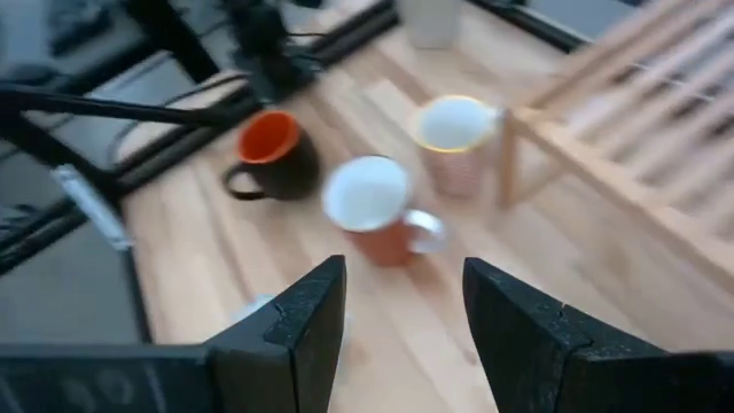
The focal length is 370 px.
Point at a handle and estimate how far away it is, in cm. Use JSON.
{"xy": [419, 218], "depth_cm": 37.5}
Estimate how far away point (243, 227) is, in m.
0.56
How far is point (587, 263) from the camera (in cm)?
40.5
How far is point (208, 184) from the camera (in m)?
0.63
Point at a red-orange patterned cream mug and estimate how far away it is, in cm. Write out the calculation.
Pixel: (454, 126)
Edge pixels: (436, 188), (465, 96)
Span in the image = √((465 - 436)² + (188 - 96)²) = 96 px
Physical span ≈ 11.9 cm
Distance = focal length · physical span / span in the image = 370 · 11.9 / 96 = 45.9 cm
